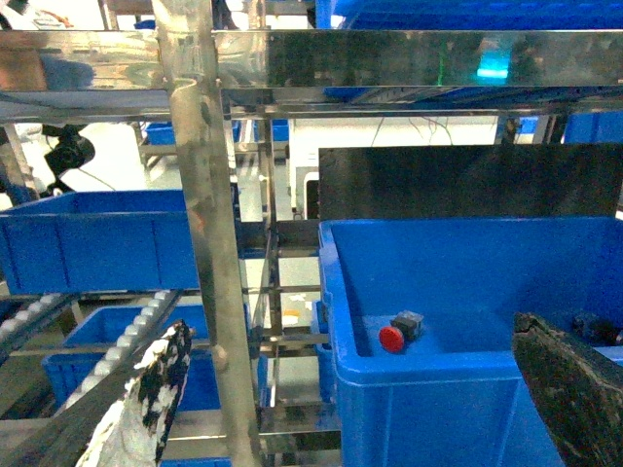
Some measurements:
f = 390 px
(1) Gripper-to-big blue tub at (442,403) alignment offset, please. Round it.
Solution: right 3 in, then down 7 in
(2) Question for the scene: gripper goes 7.5 in ahead in its facing direction — is the big blue tub at (442,403) still beyond it? Answer yes or no.
Solution: no
